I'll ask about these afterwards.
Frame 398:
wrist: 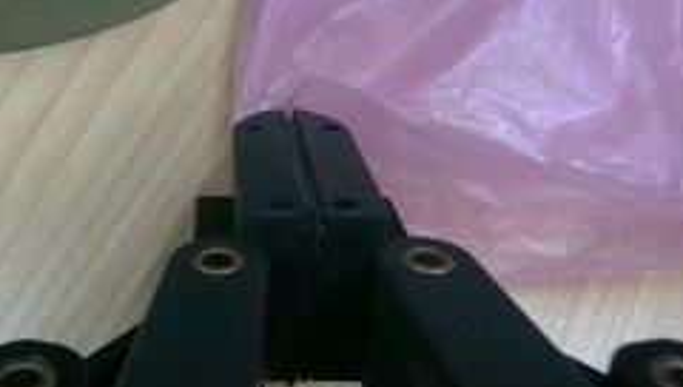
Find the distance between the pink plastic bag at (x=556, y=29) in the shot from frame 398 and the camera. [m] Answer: 0.117 m.
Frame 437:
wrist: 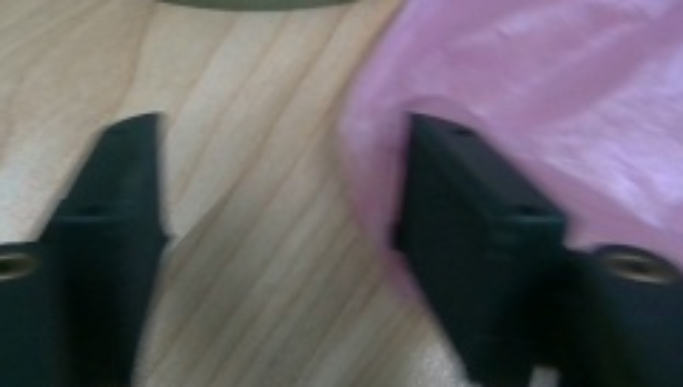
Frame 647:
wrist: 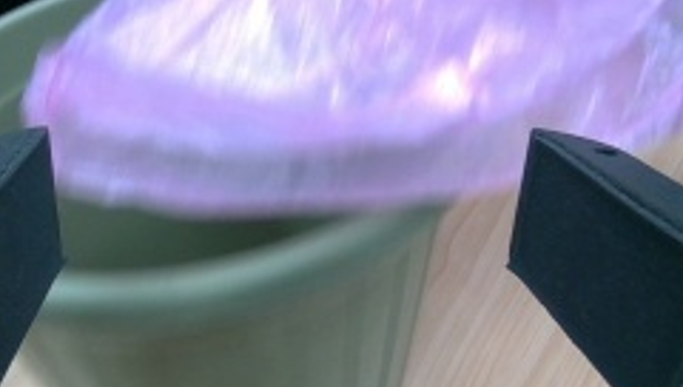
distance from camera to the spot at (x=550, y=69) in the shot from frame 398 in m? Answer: 0.112 m.
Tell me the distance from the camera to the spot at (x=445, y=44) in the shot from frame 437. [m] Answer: 0.116 m.
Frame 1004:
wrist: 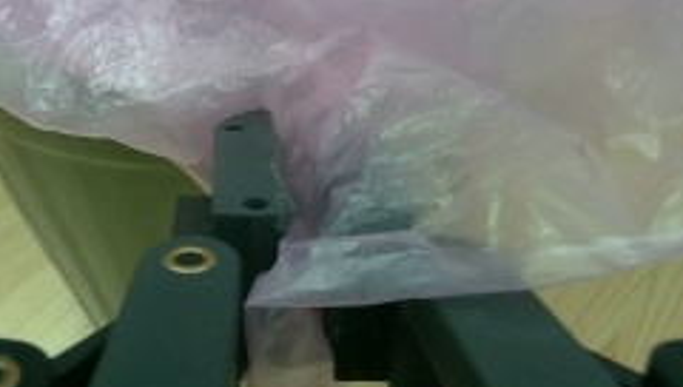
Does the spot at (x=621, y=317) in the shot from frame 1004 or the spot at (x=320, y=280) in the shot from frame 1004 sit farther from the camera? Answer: The spot at (x=621, y=317) in the shot from frame 1004.
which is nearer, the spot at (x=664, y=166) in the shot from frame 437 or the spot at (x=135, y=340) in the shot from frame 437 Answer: The spot at (x=135, y=340) in the shot from frame 437.
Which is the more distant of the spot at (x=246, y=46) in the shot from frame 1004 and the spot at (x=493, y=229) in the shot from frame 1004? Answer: The spot at (x=246, y=46) in the shot from frame 1004.
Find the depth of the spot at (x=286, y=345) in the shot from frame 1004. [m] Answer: 0.077 m.
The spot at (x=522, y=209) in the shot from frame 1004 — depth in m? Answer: 0.083 m.
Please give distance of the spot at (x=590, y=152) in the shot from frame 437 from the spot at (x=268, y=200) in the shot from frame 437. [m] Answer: 0.055 m.
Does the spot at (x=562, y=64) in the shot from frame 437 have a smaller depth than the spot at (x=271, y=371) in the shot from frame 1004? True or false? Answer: False.
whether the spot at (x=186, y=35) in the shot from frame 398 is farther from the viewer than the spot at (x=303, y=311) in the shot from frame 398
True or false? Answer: True.
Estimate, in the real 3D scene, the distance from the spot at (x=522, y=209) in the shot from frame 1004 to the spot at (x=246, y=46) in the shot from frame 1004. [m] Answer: 0.056 m.
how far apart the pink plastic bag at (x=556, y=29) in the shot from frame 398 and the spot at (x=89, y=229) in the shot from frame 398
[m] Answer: 0.092 m.
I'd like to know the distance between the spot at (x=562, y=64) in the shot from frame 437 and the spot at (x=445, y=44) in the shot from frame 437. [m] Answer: 0.020 m.
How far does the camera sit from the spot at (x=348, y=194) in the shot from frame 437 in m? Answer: 0.116 m.
